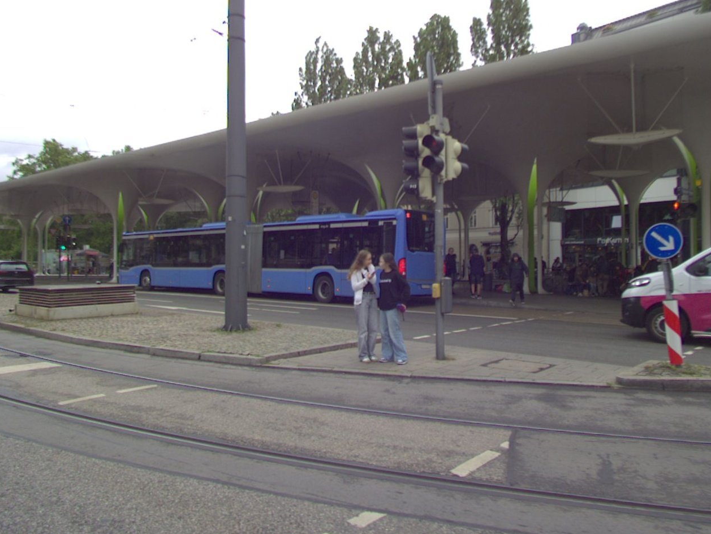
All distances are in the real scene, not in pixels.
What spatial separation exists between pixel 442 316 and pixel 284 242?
14761mm

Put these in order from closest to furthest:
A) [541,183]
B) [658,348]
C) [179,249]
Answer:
1. [658,348]
2. [541,183]
3. [179,249]

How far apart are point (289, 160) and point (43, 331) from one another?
1815 cm

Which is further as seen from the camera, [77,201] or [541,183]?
[77,201]

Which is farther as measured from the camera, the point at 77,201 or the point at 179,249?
the point at 77,201

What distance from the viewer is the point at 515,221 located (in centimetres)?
5298

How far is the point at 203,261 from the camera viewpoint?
2722cm

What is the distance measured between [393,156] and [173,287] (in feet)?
37.3

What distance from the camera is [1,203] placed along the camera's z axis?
44597 millimetres

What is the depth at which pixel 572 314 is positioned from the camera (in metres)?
16.5

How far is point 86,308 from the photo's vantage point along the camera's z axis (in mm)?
12959

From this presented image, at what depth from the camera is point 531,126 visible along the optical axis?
22488 mm

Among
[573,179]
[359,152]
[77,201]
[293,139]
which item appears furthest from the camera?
[77,201]

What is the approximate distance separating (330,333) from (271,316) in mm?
5283

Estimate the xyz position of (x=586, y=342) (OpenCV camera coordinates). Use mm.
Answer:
(4178, 1327, 10300)

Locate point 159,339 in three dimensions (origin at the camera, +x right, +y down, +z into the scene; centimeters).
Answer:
(-341, 122, 981)

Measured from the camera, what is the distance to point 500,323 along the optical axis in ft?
45.4

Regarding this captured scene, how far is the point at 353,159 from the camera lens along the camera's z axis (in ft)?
80.6

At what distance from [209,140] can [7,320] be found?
11843mm

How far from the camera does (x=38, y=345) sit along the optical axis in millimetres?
10121

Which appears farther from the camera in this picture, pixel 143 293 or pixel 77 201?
pixel 77 201

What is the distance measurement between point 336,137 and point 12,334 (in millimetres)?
13426

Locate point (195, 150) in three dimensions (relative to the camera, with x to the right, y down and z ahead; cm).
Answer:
(-684, -488, 2403)
